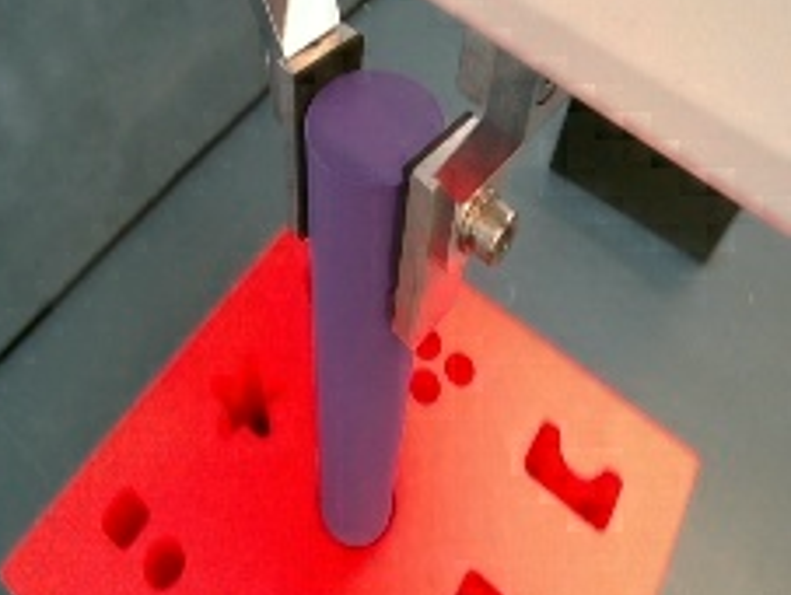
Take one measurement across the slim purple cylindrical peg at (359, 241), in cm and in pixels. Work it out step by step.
Real size ≈ 13.9 cm
Opposite edges: (323, 516), (381, 75)
Size in pixels = √((381 - 323)² + (516 - 75)²) = 445 px
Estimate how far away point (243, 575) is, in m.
0.235
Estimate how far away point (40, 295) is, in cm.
34.9
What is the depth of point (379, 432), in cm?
17.8
